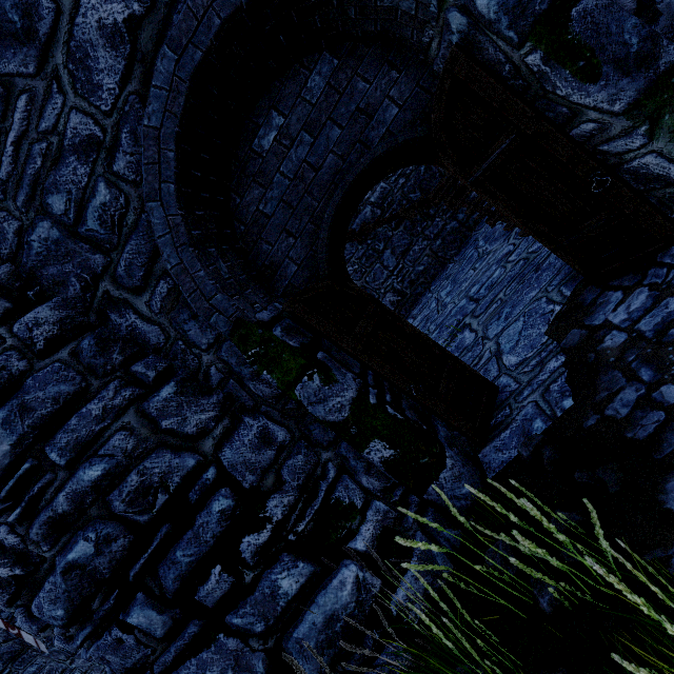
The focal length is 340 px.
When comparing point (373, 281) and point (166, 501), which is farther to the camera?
point (373, 281)

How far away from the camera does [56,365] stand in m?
3.05

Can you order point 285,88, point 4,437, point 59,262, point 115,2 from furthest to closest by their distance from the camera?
point 285,88 > point 59,262 > point 4,437 > point 115,2

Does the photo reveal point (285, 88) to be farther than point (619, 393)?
Yes

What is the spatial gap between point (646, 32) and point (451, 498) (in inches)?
146

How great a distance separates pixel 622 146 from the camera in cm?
251

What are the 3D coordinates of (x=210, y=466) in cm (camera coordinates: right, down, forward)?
(-113, 115, 301)

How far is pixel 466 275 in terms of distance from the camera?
8070mm

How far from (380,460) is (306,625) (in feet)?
4.66

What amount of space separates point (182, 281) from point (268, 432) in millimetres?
1611

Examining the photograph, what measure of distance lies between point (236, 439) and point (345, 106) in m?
3.47

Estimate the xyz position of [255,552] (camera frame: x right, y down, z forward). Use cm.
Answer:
(-68, 181, 283)

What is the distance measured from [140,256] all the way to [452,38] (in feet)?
10.5

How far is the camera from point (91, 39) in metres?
2.61

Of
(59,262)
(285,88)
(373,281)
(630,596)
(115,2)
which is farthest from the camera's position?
(373,281)

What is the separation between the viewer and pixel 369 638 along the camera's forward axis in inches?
110

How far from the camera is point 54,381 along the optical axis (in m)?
2.97

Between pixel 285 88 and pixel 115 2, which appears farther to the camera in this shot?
pixel 285 88

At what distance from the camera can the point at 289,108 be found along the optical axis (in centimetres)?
349

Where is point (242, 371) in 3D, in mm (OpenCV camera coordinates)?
(-923, 335, 3299)

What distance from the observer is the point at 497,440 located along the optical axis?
3.61 meters

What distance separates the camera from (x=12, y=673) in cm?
843

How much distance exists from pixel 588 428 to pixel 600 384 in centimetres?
42
